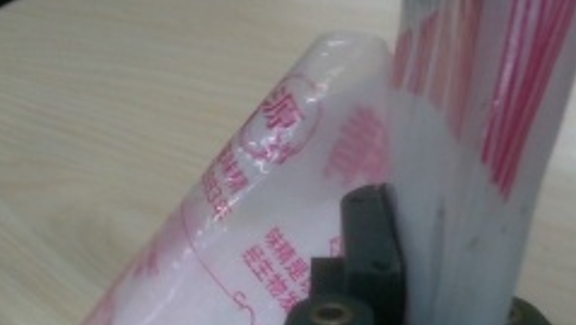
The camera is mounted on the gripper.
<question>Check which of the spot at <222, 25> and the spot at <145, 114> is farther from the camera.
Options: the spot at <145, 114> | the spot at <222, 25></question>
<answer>the spot at <222, 25></answer>
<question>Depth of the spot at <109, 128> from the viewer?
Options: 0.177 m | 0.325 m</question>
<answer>0.325 m</answer>
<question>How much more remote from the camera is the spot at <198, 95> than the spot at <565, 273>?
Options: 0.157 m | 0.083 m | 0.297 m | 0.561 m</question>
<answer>0.157 m</answer>
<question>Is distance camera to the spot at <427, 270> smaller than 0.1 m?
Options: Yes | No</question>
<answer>Yes</answer>
